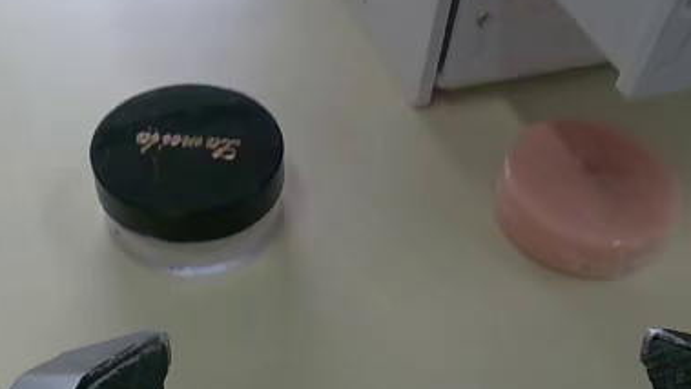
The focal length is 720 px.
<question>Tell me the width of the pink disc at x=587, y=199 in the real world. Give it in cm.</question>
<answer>5.0 centimeters</answer>
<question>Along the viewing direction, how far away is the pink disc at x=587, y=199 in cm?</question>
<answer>20.9 centimeters</answer>
